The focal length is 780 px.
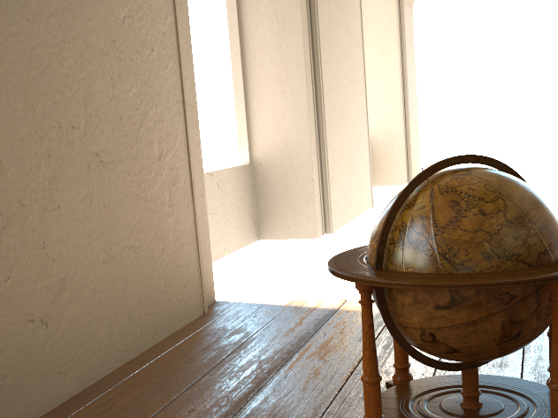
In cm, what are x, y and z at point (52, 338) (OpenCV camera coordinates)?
(-144, 82, 488)

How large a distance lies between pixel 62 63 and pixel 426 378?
305 cm

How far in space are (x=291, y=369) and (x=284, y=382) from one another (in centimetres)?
26

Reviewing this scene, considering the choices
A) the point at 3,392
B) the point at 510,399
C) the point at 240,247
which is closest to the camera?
the point at 510,399

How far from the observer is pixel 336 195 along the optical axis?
12.0 m

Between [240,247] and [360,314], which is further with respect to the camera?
[240,247]

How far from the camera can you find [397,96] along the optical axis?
1850 centimetres

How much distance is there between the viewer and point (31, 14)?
4859 millimetres

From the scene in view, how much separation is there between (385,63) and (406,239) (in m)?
15.6

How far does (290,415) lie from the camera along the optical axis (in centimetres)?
445

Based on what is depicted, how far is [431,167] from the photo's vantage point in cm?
358

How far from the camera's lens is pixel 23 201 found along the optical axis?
4676mm

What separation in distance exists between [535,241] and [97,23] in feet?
11.8

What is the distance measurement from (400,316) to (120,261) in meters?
2.82

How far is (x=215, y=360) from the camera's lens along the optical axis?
5.65m

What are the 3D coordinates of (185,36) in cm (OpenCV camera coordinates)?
(-86, -158, 725)

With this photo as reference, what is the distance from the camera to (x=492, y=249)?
3.28 metres

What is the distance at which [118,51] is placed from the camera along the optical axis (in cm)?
589

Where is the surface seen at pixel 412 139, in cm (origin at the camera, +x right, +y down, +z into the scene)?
(322, -168, 1936)

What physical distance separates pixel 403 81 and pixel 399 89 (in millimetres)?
454

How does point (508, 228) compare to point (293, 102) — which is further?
point (293, 102)

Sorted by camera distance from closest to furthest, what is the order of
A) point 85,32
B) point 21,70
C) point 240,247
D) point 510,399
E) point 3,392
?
point 510,399 < point 3,392 < point 21,70 < point 85,32 < point 240,247

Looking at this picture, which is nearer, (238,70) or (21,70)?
(21,70)
